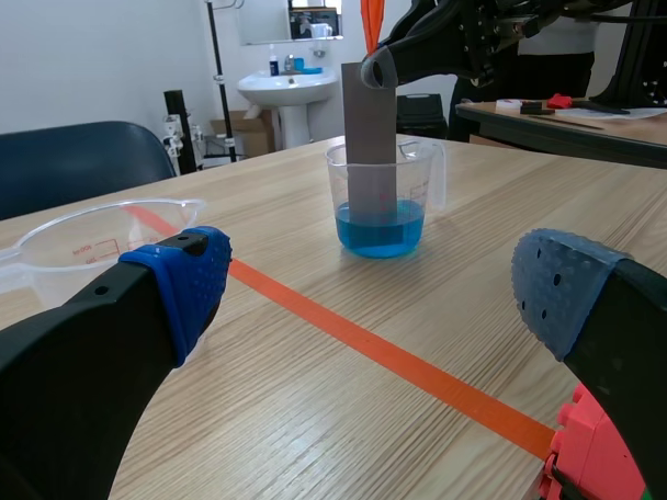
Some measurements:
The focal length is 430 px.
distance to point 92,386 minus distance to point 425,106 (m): -2.4
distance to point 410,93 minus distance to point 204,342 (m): 2.3
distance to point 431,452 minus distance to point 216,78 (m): -1.5
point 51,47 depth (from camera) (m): 1.9
